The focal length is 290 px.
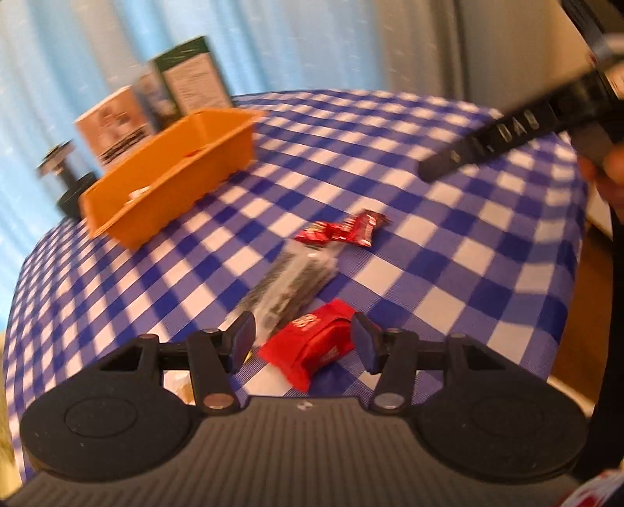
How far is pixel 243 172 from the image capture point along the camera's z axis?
0.388m

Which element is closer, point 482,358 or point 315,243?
point 482,358

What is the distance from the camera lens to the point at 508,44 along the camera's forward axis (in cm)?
73.6

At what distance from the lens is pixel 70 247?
1.374 feet

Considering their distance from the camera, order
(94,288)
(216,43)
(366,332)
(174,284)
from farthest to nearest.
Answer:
(216,43) > (94,288) > (174,284) > (366,332)

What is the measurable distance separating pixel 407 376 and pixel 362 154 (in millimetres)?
309

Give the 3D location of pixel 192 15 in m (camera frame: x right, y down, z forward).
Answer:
(-0.314, -0.647, 0.577)

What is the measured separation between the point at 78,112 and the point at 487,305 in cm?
102.3

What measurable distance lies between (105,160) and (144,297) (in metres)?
0.387

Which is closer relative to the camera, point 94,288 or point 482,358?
point 482,358

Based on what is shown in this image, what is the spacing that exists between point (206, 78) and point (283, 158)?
0.902 feet

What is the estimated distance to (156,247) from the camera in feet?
1.064

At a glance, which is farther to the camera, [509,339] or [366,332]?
[509,339]

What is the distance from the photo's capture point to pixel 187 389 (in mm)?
174

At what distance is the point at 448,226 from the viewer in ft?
0.735

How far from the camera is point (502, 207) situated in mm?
217

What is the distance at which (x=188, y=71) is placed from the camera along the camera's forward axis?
441 mm

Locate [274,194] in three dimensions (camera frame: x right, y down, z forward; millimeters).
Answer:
(-34, -59, 328)

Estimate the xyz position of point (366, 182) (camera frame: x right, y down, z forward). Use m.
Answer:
(0.065, -0.068, 0.296)

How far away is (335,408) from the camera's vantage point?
0.058 metres

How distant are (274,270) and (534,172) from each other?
287 millimetres

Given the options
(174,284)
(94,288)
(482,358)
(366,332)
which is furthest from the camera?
(94,288)

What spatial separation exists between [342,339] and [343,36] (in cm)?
103.8
